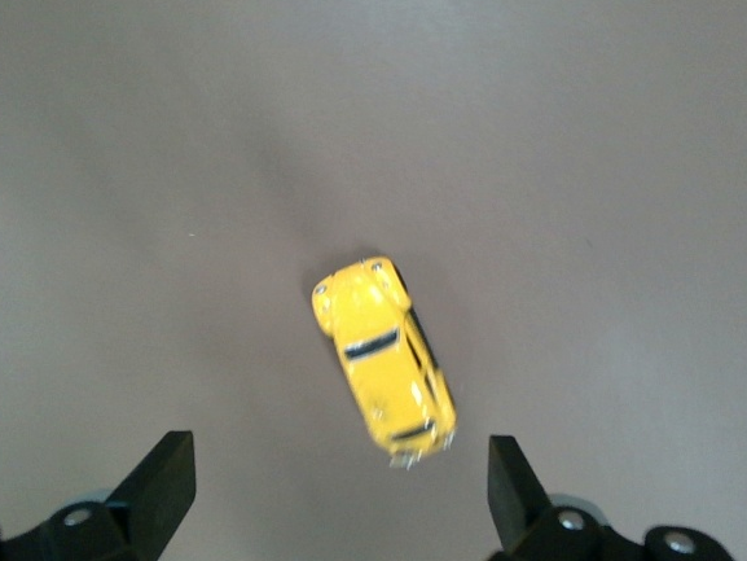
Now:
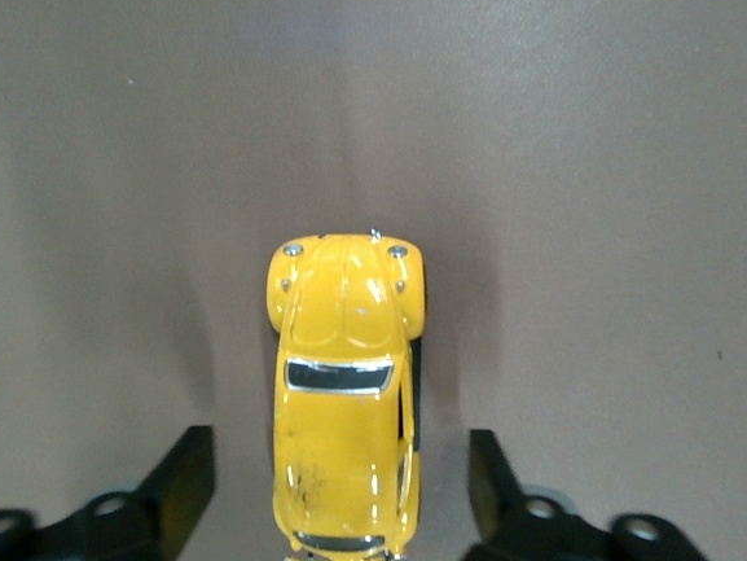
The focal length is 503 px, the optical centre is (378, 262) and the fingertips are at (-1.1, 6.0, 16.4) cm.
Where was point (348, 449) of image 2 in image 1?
[392, 379]
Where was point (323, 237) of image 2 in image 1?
[334, 275]
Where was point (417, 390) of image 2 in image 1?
[424, 337]
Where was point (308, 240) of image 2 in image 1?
[327, 280]
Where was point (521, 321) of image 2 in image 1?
[465, 277]
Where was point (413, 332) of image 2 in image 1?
[404, 306]
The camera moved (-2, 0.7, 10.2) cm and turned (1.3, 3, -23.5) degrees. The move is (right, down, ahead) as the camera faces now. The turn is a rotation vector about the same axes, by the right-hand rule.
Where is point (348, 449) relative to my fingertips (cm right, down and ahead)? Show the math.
Same point in image 1: (392, 379)
Lens distortion: small
Corrected for the turn = (392, 379) rotated by (-1.3, -3, 23.5) degrees = (316, 382)
Parallax in y = 382 − 449 = -67 px
Pixels from centre = 382 − 262 = 120 px
Depth = (focal length × move down − pixels from centre × move ahead) / parallax = (503 × 0.7 − 120 × 10.2) / (-67) = (352.1 − 1224) / (-67) = -871.9 / (-67) = 13.0 cm
Right of the camera = (x − centre x) × depth / focal length = (348 − 378) × 13.0 / 503 = -0.8 cm
Down from the camera = (y − centre y) × depth / focal length = (449 − 262) × 13.0 / 503 = 4.8 cm
Offset = (right, down, depth) − fingertips = (-0.8, 4.8, 13.0) − (-1.1, 6.0, 16.4) = (0.3, -1.2, -3.4) cm
Between the fingers? maybe
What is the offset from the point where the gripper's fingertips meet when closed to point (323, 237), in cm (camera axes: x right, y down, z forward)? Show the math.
Same point in image 1: (334, 275)
Lens distortion: small
Corrected for the turn = (334, 275) rotated by (-1.3, -3, 23.5) degrees = (304, 262)
Parallax in y = 262 − 237 = 25 px
Pixels from centre = 262 − 262 = 0 px
Depth = (focal length × move down − pixels from centre × move ahead) / parallax = (503 × 0.7 − 0 × 10.2) / 25 = (352.1 − 0) / 25 = 352.1 / 25 = 14.1 cm
Right of the camera = (x − centre x) × depth / focal length = (323 − 378) × 14.1 / 503 = -1.5 cm
Down from the camera = (y − centre y) × depth / focal length = (237 − 262) × 14.1 / 503 = -0.7 cm
Offset = (right, down, depth) − fingertips = (-1.5, -0.7, 14.1) − (-1.1, 6.0, 16.4) = (-0.4, -6.7, -2.3) cm
Between the fingers? no
